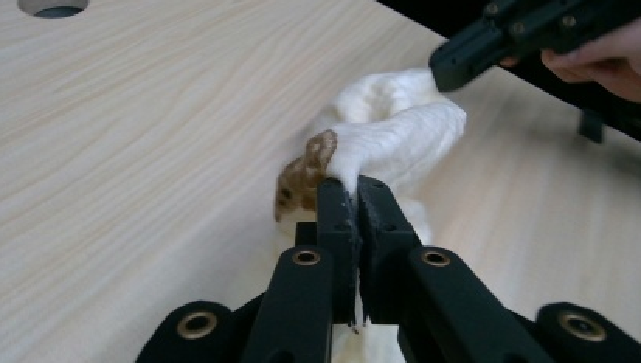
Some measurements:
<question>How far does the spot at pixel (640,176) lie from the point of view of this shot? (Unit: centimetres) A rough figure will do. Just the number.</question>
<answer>29</answer>
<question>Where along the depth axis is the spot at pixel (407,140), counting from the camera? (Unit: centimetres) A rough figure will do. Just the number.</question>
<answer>15</answer>
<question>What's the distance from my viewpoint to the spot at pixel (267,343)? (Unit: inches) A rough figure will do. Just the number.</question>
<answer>2</answer>
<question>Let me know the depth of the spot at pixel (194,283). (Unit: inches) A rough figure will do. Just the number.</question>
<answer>7</answer>
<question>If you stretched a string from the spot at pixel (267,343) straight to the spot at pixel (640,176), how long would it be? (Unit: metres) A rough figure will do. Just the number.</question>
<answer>0.38</answer>
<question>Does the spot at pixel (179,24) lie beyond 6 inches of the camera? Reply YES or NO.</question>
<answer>YES.</answer>
